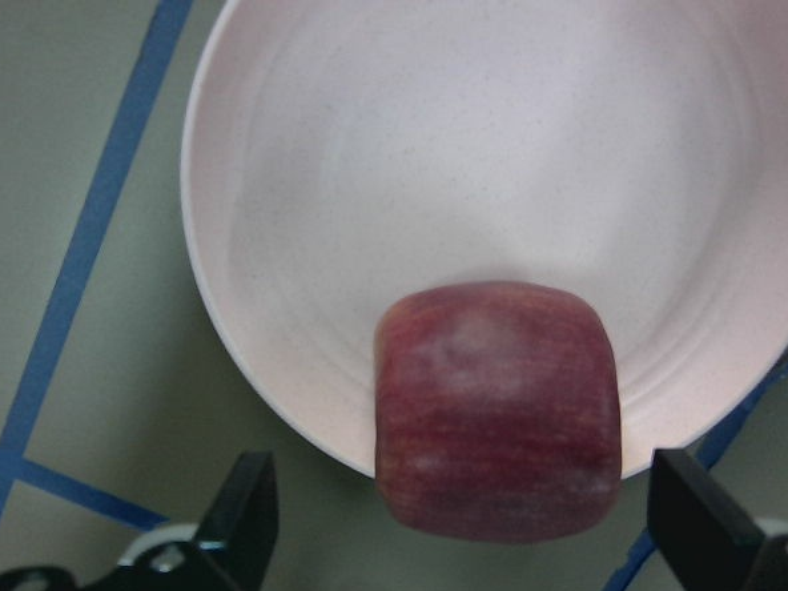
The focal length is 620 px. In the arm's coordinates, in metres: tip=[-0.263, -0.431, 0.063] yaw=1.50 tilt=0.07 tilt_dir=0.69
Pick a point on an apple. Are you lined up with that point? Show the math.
Apple: at (498, 406)
Where the gripper would land: (460, 468)
Gap right in the picture ≈ 0.009 m
Gap up in the picture ≈ 0.019 m
Picture right, in the arm's axes = (cos(yaw), sin(yaw)) = (cos(1.50), sin(1.50)) = (0.071, 0.997)
Picture up, in the arm's axes = (-sin(yaw), cos(yaw)) = (-0.997, 0.071)
Move = gap right × picture right + gap up × picture up = 0.009 × (0.071, 0.997) + 0.019 × (-0.997, 0.071) = (-0.018, 0.010) m
Target = tip + move = (-0.263, -0.431) + (-0.018, 0.010) = (-0.281, -0.421) m
Distance to move = √((-0.018)² + 0.010²) = 0.021 m
Lined up (within 0.02 m)? 0.021 ≥ 0.02, so no
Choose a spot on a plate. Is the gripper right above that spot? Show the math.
Plate: at (624, 153)
Where the gripper would land: (460, 468)
Gap right in the picture ≈ 0.060 m
Gap up in the picture ≈ 0.077 m
Picture right, in the arm's axes = (cos(yaw), sin(yaw)) = (cos(1.50), sin(1.50)) = (0.071, 0.997)
Picture up, in the arm's axes = (-sin(yaw), cos(yaw)) = (-0.997, 0.071)
Move = gap right × picture right + gap up × picture up = 0.060 × (0.071, 0.997) + 0.077 × (-0.997, 0.071) = (-0.073, 0.065) m
Target = tip + move = (-0.263, -0.431) + (-0.073, 0.065) = (-0.336, -0.366) m
Distance to move = √((-0.073)² + 0.065²) = 0.098 m
Lined up (within 0.02 m)? 0.098 ≥ 0.02, so no
